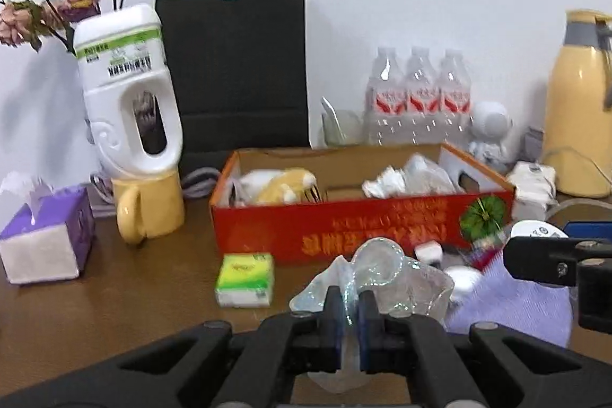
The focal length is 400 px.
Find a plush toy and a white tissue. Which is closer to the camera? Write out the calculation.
Plush toy: at (295, 184), depth: about 48.6 cm
White tissue: at (27, 187), depth: about 32.5 cm
Comparison: 32.5 < 48.6
Closer to the camera: white tissue
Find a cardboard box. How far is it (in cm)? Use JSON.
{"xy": [301, 232], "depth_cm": 39.3}
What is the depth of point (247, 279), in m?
0.34
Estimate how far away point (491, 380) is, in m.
0.08
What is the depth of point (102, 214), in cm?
51.1
